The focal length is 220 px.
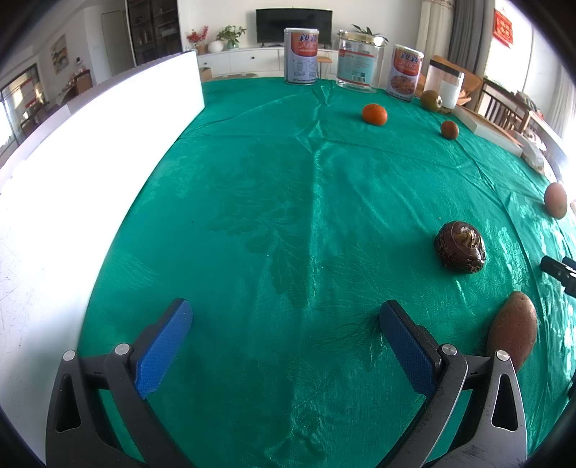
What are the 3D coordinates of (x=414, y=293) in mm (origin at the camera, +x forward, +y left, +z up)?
(116, -79, -33)

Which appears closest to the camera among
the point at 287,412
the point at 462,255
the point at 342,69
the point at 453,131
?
the point at 287,412

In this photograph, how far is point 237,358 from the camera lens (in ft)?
0.318

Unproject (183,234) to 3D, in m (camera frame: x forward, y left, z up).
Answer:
(0.142, 0.070, 0.003)

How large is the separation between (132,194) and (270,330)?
0.531 feet

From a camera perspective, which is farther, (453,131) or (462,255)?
(453,131)

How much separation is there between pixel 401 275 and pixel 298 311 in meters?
0.069

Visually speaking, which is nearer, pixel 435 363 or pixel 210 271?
pixel 435 363

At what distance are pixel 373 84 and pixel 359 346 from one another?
455mm

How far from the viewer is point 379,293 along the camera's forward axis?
0.117 meters

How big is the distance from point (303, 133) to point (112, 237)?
211mm

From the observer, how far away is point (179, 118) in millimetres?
218

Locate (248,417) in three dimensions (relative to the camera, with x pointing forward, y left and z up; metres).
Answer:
(0.079, 0.017, -0.084)

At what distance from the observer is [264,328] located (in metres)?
0.106

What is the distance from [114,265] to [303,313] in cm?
13.5

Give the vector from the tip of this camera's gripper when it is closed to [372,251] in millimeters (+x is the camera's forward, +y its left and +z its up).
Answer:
(3, -56, 27)

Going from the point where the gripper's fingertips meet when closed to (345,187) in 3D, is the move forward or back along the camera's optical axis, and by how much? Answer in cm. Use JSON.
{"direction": "forward", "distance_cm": 3.9}

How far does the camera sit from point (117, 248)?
0.438 feet

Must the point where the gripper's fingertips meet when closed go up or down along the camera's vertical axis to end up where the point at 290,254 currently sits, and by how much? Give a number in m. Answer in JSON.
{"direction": "up", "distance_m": 0.025}

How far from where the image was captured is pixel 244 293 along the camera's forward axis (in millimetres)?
118

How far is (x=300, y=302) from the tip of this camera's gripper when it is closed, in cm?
1.8

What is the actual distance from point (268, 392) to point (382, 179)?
18.0 cm

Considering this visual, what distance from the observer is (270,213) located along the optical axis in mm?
152

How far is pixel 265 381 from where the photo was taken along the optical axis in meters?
0.091

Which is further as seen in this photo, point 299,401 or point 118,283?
point 118,283

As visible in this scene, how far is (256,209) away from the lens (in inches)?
6.09

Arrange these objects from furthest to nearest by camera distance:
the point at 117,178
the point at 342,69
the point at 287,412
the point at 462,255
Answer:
1. the point at 342,69
2. the point at 117,178
3. the point at 462,255
4. the point at 287,412
